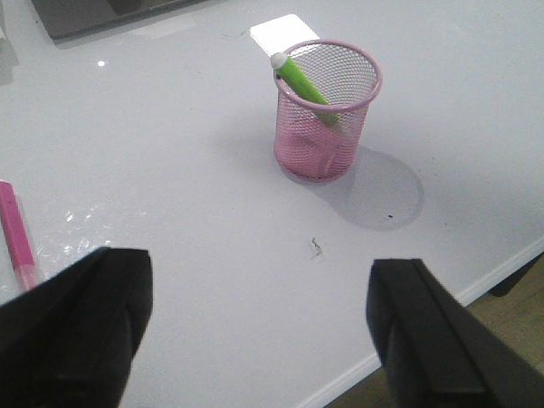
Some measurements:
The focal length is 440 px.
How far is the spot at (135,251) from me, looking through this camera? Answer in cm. 11.1 cm.
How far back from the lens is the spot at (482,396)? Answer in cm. 7.1 cm.
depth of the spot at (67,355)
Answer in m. 0.076 m.
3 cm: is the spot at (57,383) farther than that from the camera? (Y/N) Y.
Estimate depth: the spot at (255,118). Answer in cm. 46.5 cm.
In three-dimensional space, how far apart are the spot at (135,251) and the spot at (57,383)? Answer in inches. 1.7 in.
